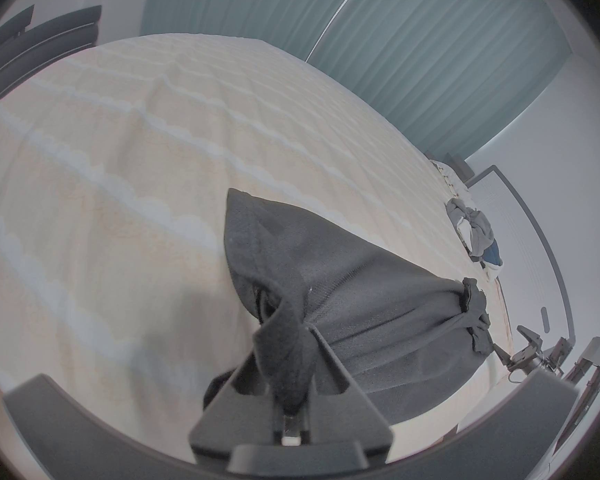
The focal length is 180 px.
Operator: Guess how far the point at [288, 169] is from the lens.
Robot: Roughly 17.5 centimetres from the viewpoint.
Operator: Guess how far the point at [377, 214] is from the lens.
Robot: Roughly 22.8 centimetres from the viewpoint.
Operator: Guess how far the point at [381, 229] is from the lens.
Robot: Roughly 21.7 centimetres from the viewpoint.
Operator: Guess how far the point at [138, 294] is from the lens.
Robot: Roughly 6.8 centimetres from the viewpoint.
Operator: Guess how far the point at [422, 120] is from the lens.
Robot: Roughly 119.5 centimetres from the viewpoint.
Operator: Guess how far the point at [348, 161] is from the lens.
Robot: Roughly 25.9 centimetres from the viewpoint.
